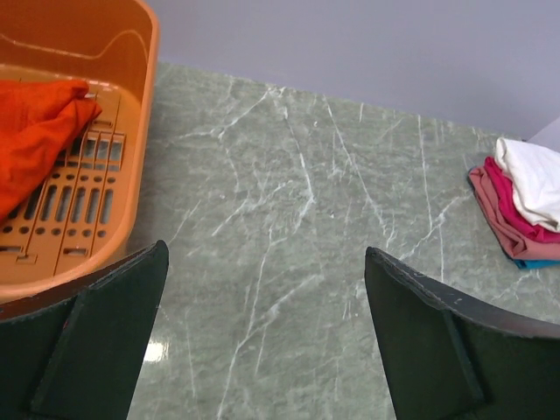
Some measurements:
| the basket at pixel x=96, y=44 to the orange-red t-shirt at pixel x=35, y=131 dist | 157 millimeters |
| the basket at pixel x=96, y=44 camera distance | 462 millimeters |
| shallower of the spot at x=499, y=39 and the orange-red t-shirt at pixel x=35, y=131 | the orange-red t-shirt at pixel x=35, y=131 |
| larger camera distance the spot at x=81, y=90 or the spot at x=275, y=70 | the spot at x=275, y=70 |
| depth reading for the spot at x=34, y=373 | 70 millimeters |
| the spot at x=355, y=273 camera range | 515 millimeters |
